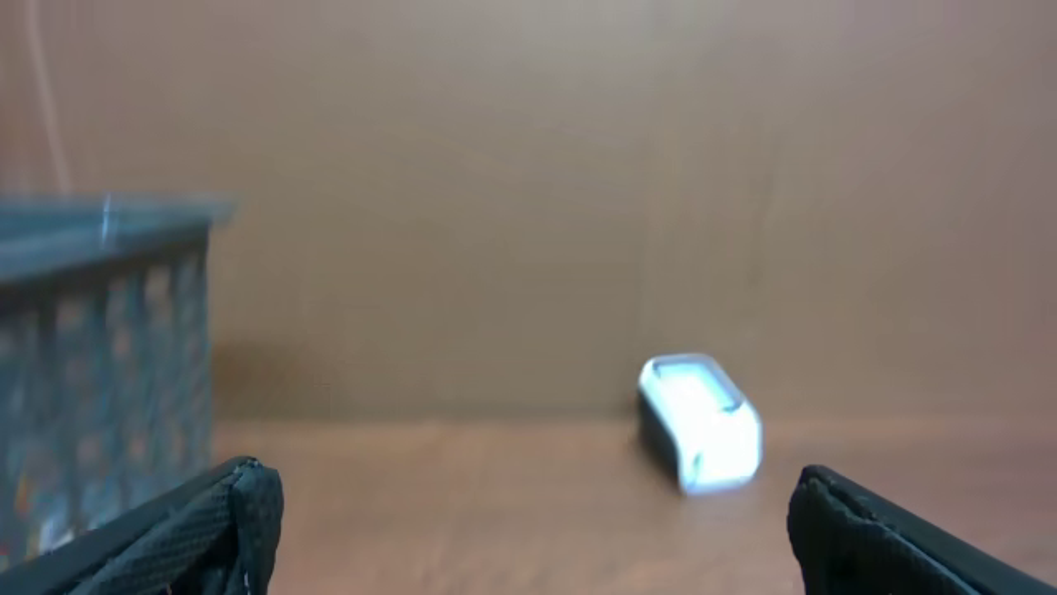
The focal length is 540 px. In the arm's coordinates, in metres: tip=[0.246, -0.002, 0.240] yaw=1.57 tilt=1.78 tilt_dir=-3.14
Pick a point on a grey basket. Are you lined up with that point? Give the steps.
Grey basket: pixel (104, 328)
Going straight down, the gripper lands: below the image
Error right in the image: about -0.222 m
Error up in the image: about 0.181 m
Image right, in the arm's axes = (cos(yaw), sin(yaw)) = (cos(1.57), sin(1.57)) = (0.001, 1.000)
Image up, in the arm's axes = (-sin(yaw), cos(yaw)) = (-1.000, 0.001)
Move = error right * image right + error up * image up = -0.222 * (0.001, 1.000) + 0.181 * (-1.000, 0.001) = (-0.181, -0.222) m
New position = tip + move = (0.246, -0.002) + (-0.181, -0.222) = (0.065, -0.224) m
Distance to move = sqrt((-0.181)^2 + (-0.222)^2) = 0.286 m
Lined up (within 0.02 m)? 0.286 >= 0.02, so no
